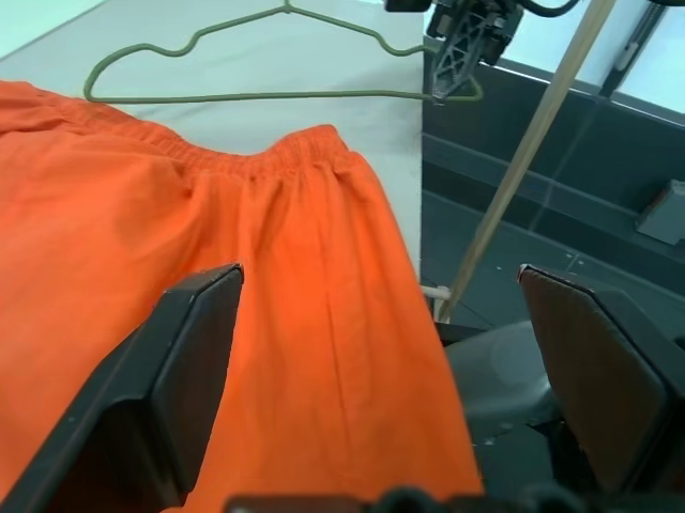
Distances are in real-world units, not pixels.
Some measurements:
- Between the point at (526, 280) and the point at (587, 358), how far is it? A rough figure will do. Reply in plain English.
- A string stretched from the point at (587, 358) to the point at (526, 280) would measure 3 cm.
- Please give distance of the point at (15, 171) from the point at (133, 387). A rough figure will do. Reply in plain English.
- In the real scene, the point at (15, 171) and the point at (133, 387) are separated by 24 cm, point to point.
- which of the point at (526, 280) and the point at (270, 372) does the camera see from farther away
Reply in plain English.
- Given the point at (526, 280) and the point at (270, 372), the farther one from the lens is the point at (270, 372).
